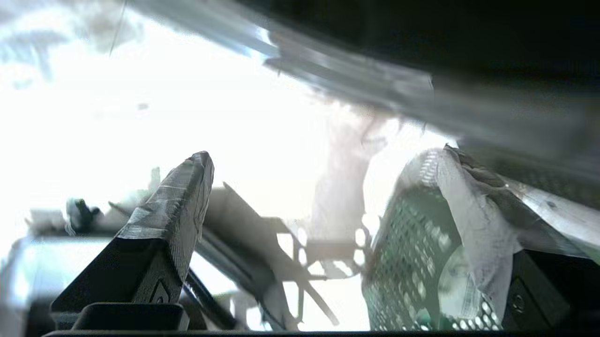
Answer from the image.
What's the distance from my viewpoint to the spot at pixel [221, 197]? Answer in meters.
0.653 meters.
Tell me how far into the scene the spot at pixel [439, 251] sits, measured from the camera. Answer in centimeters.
It's about 42.9 centimeters away.
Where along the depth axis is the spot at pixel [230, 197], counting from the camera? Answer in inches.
About 25.6 inches.
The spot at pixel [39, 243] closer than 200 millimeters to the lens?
No.
